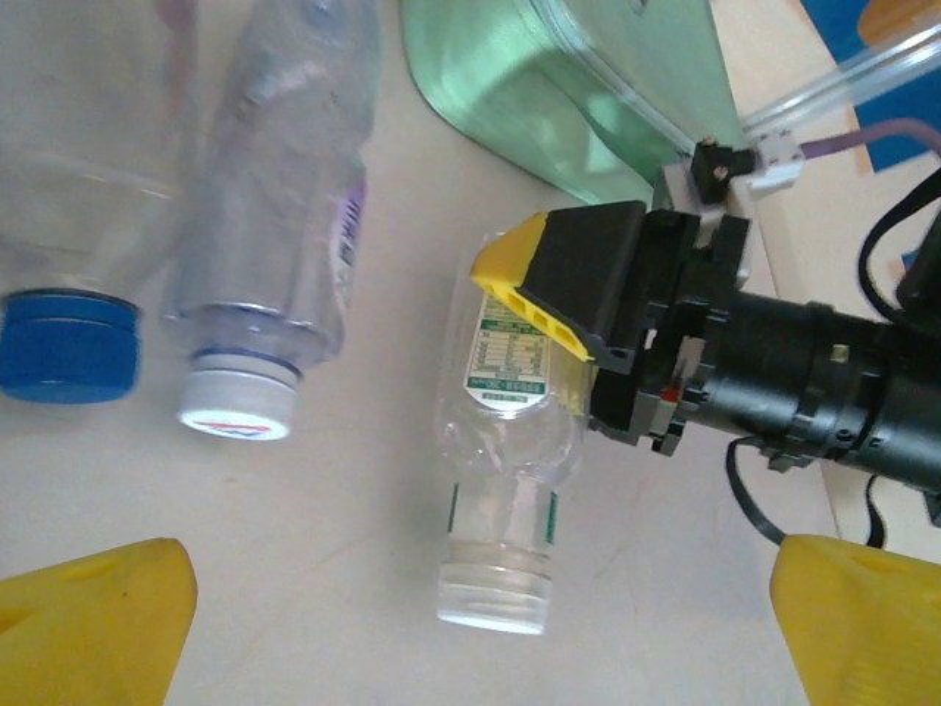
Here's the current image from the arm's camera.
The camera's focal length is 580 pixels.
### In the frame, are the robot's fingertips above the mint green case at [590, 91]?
no

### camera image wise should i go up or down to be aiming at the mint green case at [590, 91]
up

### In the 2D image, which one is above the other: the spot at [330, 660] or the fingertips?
the fingertips

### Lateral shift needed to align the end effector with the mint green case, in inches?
right: 2.3 in

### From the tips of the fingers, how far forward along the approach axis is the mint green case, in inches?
10.4 in

